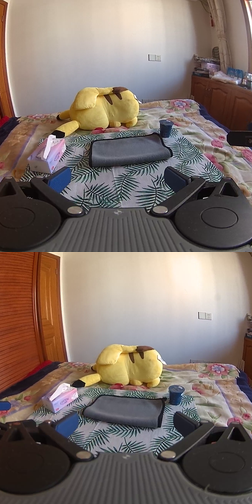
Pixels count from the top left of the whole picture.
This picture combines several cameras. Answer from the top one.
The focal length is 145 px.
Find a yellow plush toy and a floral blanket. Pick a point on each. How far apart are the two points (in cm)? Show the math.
Yellow plush toy: at (103, 111), depth ≈ 76.1 cm
Floral blanket: at (214, 135), depth ≈ 67.9 cm
Offset in the image plane ≈ 62.9 cm
Depth offset = 76.1 - 67.9 = 8.2 cm
Distance = √(offset in the image plane² + depth offset²) = √(62.9² + 8.2²) = 63.4 cm
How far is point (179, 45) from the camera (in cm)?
155.4
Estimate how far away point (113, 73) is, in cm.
166.2
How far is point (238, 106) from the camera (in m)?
1.05
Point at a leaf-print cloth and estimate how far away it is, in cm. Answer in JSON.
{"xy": [117, 184], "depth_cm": 40.3}
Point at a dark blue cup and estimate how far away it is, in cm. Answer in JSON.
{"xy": [165, 128], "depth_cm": 62.6}
